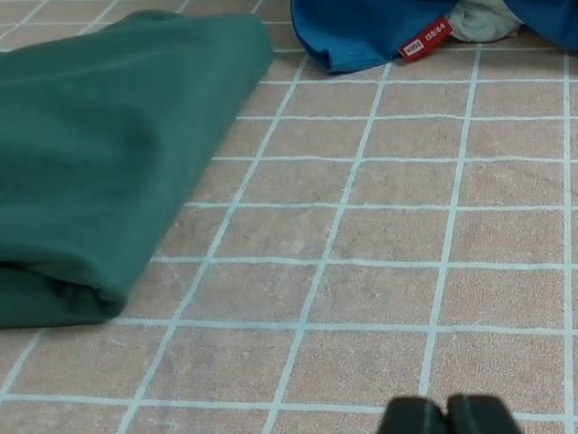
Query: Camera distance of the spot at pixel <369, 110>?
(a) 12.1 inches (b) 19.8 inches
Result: b
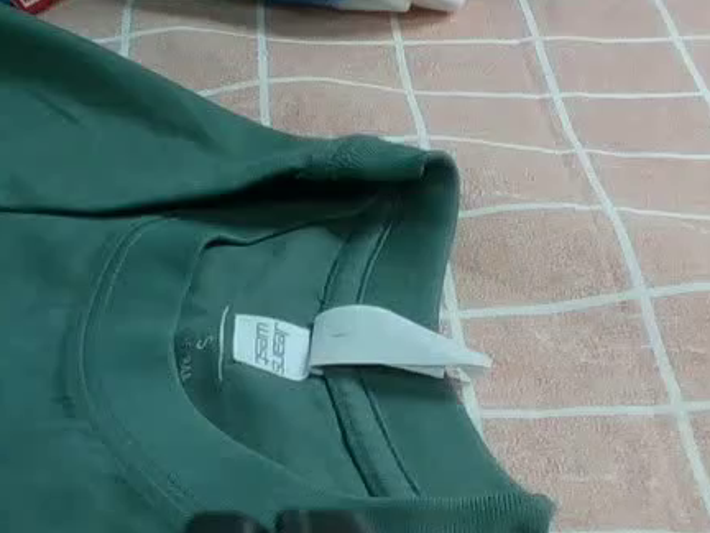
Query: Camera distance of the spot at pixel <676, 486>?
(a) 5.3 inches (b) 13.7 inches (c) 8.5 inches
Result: b
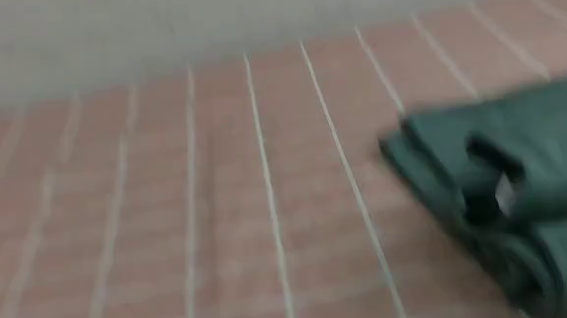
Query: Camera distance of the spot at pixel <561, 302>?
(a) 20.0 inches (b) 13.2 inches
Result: b
